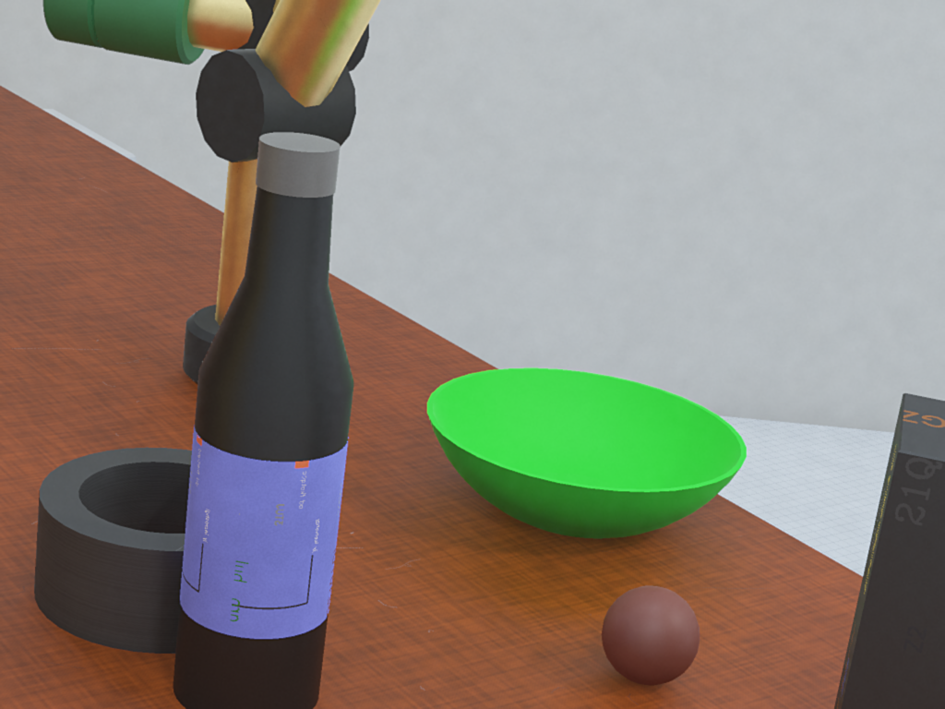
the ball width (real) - 0.042 m
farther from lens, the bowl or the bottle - The bowl
